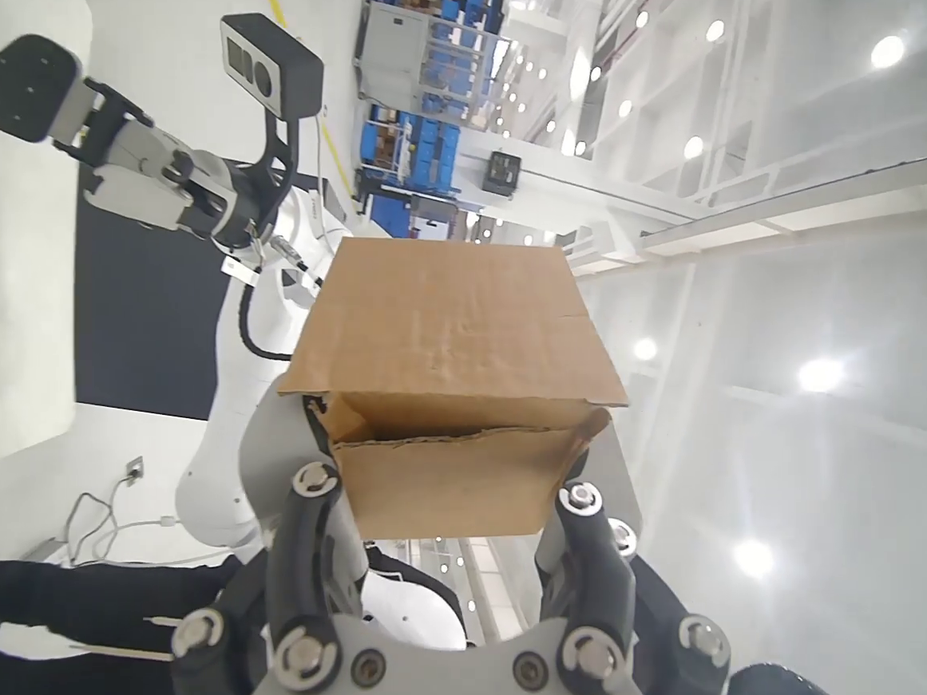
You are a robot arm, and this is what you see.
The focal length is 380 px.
Question: I'd like to know the width of the broad panel at (446, 328).
Answer: 8.7 cm, roughly.

Question: I'd like to know the distance between the broad panel at (446, 328) and the short panel at (450, 487).
Answer: 4.8 cm or so.

Question: The short panel at (450, 487) is how far from the camera?
Answer: 11.6 cm or so.

